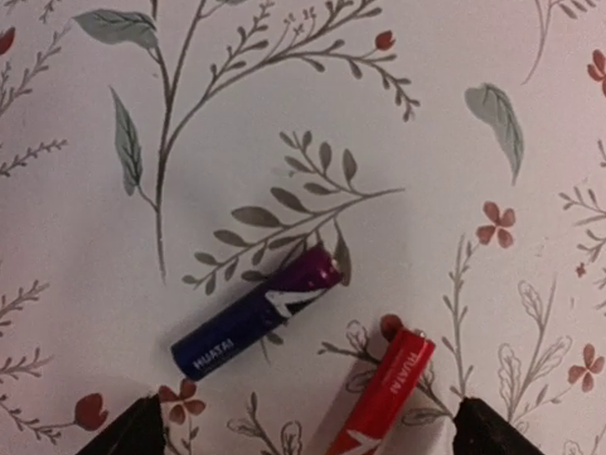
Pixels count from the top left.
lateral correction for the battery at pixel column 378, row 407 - Right.
